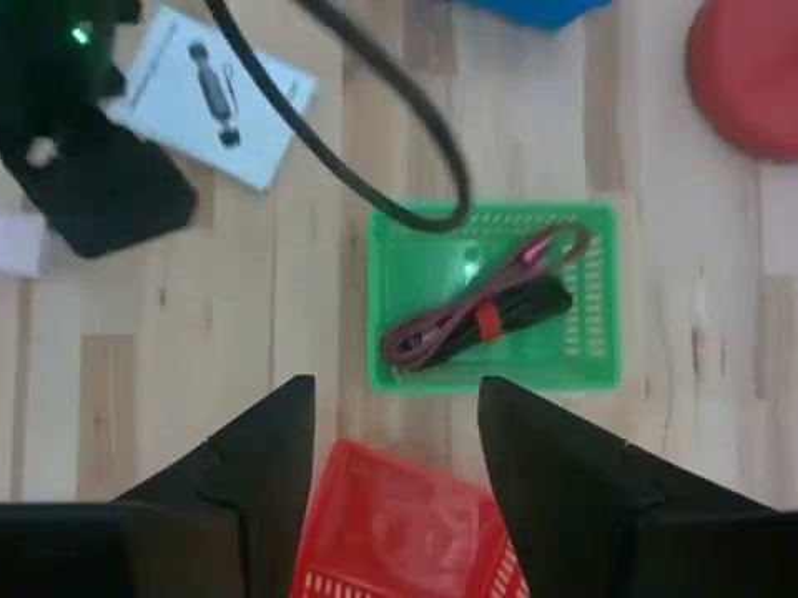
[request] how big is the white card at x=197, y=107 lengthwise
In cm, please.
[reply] 11.7 cm
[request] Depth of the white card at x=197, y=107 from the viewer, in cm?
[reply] 36.4 cm
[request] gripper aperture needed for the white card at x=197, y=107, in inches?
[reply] 3.0 in
